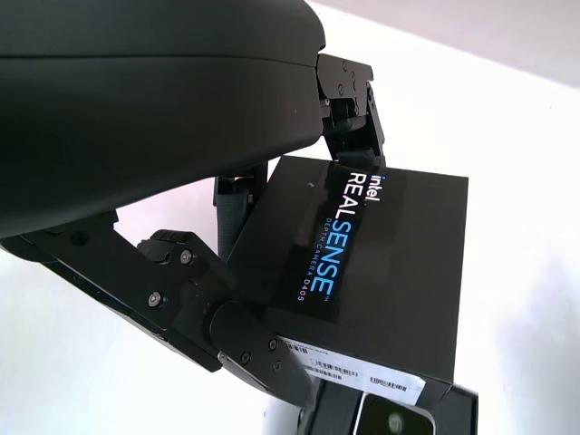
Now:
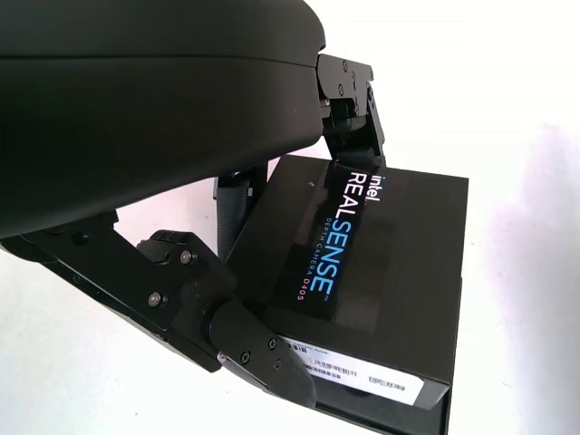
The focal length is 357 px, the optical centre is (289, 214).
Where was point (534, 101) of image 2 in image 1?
[524, 211]
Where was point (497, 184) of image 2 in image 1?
[495, 287]
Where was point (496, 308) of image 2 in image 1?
[498, 416]
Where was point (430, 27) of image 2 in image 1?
[433, 132]
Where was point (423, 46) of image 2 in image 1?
[427, 149]
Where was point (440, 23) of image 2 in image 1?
[441, 130]
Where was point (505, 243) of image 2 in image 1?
[503, 348]
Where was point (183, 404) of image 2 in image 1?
out of view
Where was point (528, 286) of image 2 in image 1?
[527, 395]
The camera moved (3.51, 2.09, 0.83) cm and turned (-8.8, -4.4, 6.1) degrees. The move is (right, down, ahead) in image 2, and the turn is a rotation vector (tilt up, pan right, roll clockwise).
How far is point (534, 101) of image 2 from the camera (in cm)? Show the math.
In image 1: (524, 211)
Lens distortion: small
With the camera's turn undone = (524, 211) rotated by (8.8, 4.4, -6.1) degrees = (566, 125)
Disparity in x = 566 - 534 = 32 px
Pixels from centre = 566 - 289 = 277 px
Depth = (focal length * move right - pixels from centre * move ahead) / disparity = (357 * 3.51 - 277 * 0.83) / 32 = (1253.07 - 229.91) / 32 = 1023.16 / 32 = 32.0 cm
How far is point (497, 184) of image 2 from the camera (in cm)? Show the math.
In image 1: (495, 287)
Lens distortion: small
With the camera's turn undone = (495, 287) rotated by (8.8, 4.4, -6.1) degrees = (534, 209)
Disparity in x = 534 - 497 = 37 px
Pixels from centre = 534 - 289 = 245 px
Depth = (focal length * move right - pixels from centre * move ahead) / disparity = (357 * 3.51 - 245 * 0.83) / 37 = (1253.07 - 203.35) / 37 = 1049.72 / 37 = 28.4 cm
